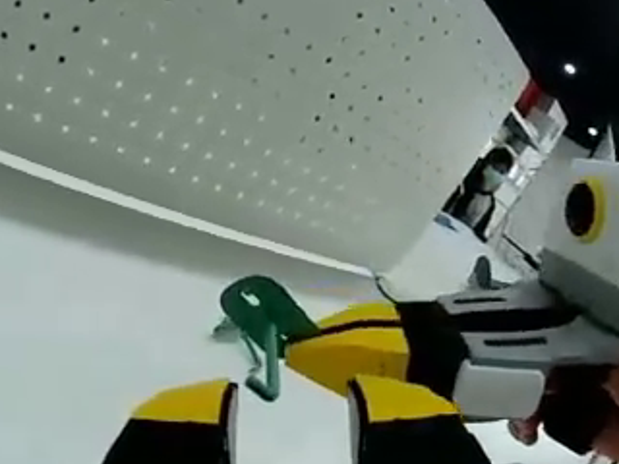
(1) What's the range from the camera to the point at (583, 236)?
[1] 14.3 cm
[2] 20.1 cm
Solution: 1
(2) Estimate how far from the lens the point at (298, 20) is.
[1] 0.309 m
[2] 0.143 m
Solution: 1
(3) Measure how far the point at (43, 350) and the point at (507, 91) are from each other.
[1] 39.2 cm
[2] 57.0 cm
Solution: 2
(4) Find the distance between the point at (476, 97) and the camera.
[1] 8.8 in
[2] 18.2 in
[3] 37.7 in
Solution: 2
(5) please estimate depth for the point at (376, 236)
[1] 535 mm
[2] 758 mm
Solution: 1
